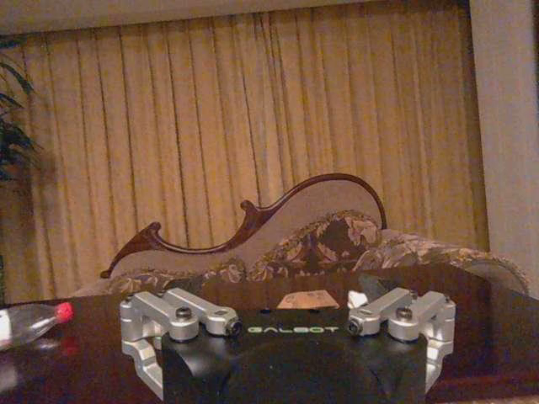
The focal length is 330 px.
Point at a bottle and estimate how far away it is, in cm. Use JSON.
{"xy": [23, 323], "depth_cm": 52.1}
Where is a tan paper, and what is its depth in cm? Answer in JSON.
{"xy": [312, 299], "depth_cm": 47.7}
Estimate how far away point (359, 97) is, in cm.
246.3
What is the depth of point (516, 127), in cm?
177.9
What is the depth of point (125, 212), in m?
2.46
